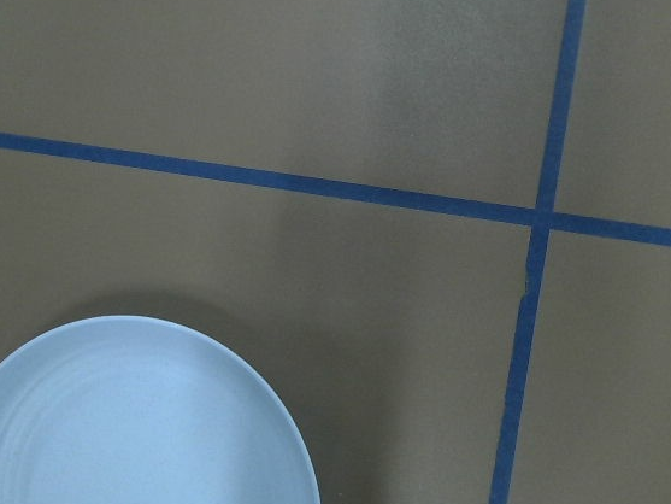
**What's the distance to pixel <64, 216> from the camera position in millimetres? Just the number.**
352

**Please report the distance between the lens and pixel <282, 363>. Give it in millimetres. Just the number.**
332

**Estimate how far pixel <580, 205> lies from pixel <96, 229> in the physical scene. Give it in millimetres. Just the number.**
291

